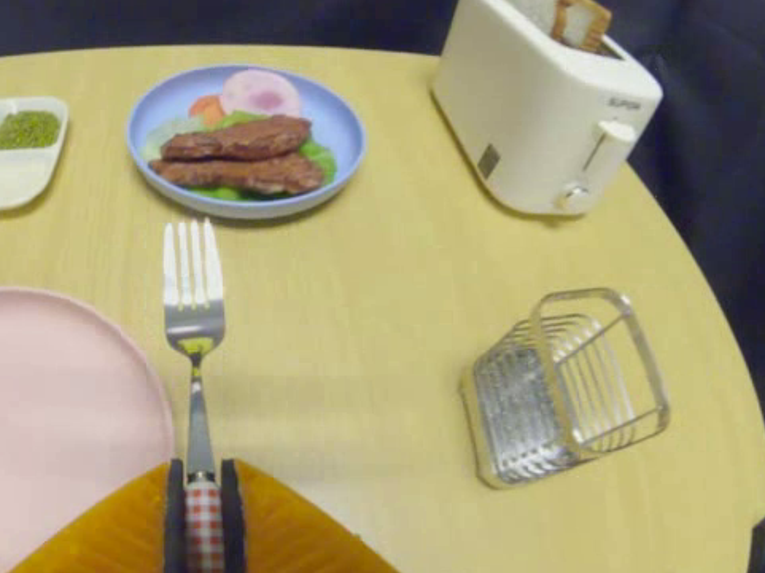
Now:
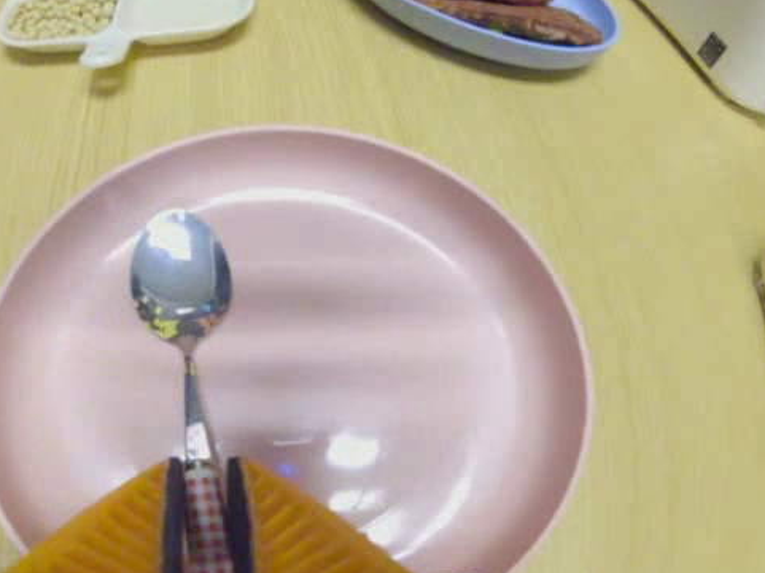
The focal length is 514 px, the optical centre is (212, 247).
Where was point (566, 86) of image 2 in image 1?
[294, 228]
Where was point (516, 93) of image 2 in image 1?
[241, 241]
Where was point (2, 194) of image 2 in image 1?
out of view
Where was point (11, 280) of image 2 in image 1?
out of view
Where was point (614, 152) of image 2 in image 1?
[325, 283]
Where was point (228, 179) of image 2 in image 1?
out of view
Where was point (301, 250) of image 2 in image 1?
[25, 365]
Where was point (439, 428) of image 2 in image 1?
[89, 478]
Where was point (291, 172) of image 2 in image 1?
[27, 316]
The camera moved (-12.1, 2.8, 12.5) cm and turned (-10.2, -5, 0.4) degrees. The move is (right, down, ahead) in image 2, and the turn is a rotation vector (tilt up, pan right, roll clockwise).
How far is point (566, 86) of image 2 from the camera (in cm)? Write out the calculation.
In image 1: (294, 228)
Lens distortion: too large to triangulate
Depth ≈ 24.7 cm
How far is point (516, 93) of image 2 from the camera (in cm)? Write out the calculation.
In image 1: (241, 241)
Lens distortion: too large to triangulate
Depth ≈ 24.3 cm
